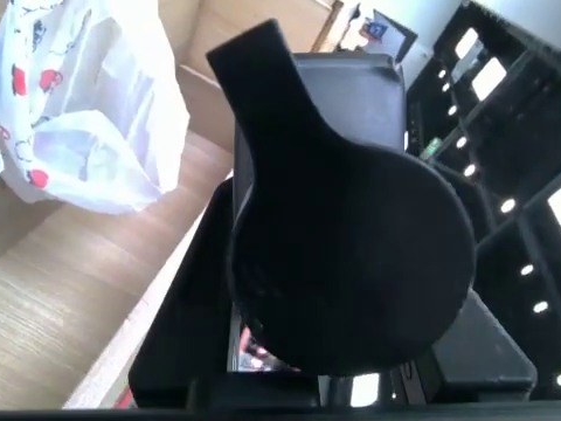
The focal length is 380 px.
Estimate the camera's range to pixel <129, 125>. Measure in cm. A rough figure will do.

approx. 56 cm

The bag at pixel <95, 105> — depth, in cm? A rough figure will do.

approx. 55 cm

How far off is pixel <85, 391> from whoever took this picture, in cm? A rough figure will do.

approx. 35 cm

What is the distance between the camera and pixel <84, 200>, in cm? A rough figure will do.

approx. 53 cm

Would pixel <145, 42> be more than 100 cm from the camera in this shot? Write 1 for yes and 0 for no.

0

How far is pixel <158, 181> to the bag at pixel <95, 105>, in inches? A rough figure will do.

approx. 6 in

